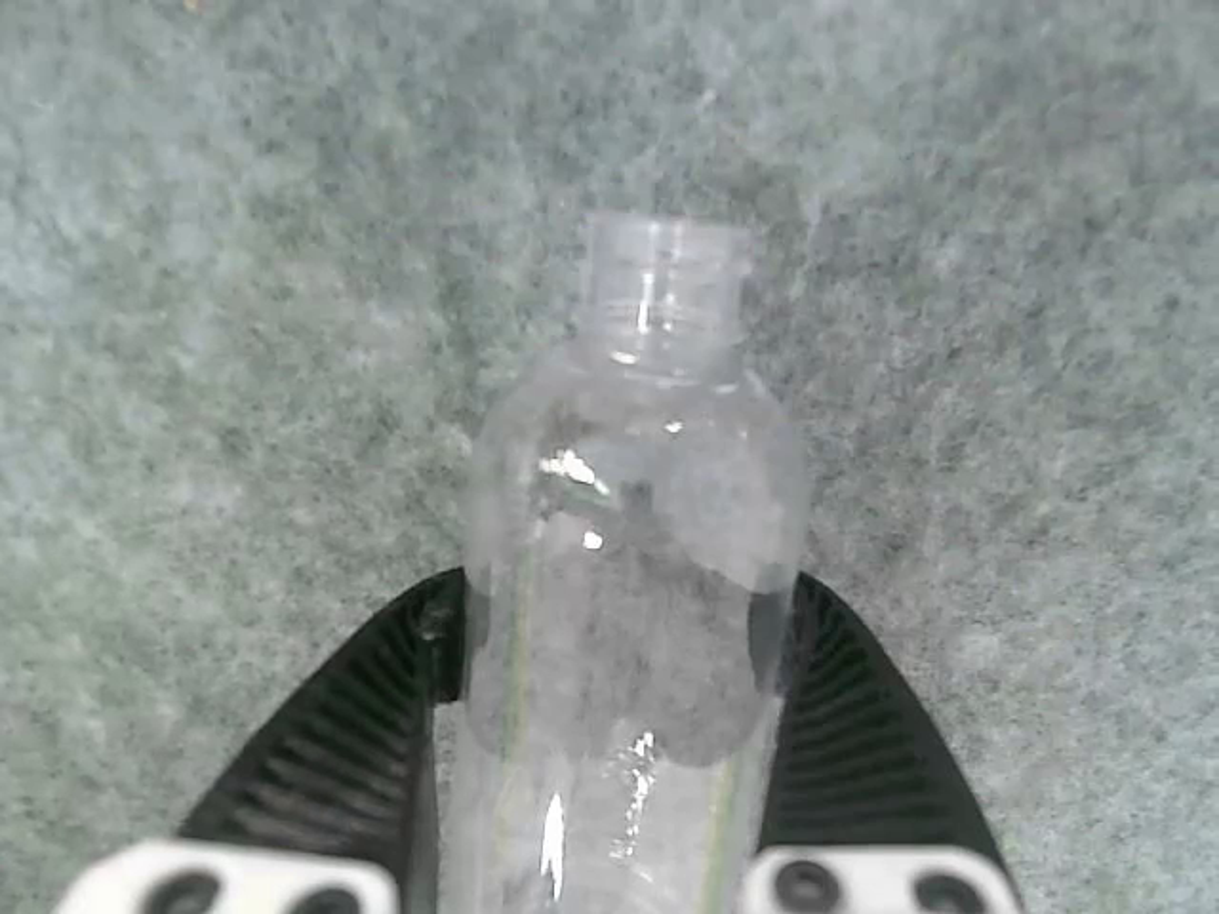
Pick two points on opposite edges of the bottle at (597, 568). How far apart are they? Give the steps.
True size ≈ 4.7 cm
Endpoints: (465, 558), (791, 584)
Size in the image = sqrt((791 - 465)^2 + (584 - 558)^2) = 327 px
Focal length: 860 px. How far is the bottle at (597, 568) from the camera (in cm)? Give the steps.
Distance = focal length * true size / size in the image = 860 * 4.7 / 327 = 12.4 cm
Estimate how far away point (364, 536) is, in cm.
12.5
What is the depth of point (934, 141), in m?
0.113
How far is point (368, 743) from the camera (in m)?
0.093
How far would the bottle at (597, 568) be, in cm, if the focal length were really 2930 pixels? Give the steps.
Distance = focal length * true size / size in the image = 2930 * 4.7 / 327 = 42.1 cm
